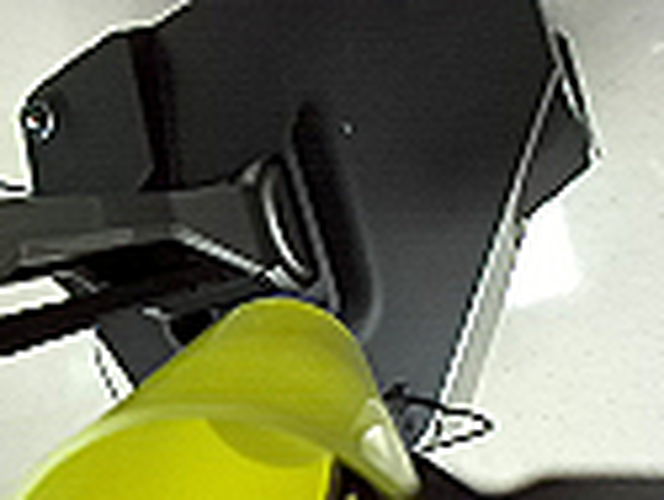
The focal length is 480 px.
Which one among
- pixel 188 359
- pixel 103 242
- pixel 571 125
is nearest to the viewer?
pixel 188 359

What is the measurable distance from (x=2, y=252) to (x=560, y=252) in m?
0.66

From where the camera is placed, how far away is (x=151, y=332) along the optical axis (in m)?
0.57

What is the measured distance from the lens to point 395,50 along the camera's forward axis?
0.43m

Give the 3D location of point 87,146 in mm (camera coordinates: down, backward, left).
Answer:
(-135, -604, 317)

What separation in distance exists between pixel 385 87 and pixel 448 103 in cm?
6.0

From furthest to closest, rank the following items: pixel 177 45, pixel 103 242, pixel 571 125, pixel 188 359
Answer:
1. pixel 177 45
2. pixel 571 125
3. pixel 103 242
4. pixel 188 359

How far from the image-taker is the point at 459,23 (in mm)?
415

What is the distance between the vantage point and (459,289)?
41.6cm

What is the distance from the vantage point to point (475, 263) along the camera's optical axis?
0.41m

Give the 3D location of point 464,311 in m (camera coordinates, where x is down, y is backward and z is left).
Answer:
(0.052, -0.416, -0.112)

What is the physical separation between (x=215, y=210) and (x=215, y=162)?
21.0 centimetres

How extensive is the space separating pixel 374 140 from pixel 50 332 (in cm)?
30.6

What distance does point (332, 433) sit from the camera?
0.315ft

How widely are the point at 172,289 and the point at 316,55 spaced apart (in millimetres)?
270

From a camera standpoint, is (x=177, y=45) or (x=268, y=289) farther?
(x=177, y=45)

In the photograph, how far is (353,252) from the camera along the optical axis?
17.62 inches

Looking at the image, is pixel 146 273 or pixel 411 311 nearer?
pixel 146 273

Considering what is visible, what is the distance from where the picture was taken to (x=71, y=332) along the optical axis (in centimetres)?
26.2

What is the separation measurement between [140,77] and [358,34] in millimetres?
288

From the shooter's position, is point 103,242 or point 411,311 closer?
point 103,242

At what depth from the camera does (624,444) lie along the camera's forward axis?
2.250 feet

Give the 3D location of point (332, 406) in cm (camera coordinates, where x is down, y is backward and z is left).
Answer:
(3.6, -11.0, 0.0)
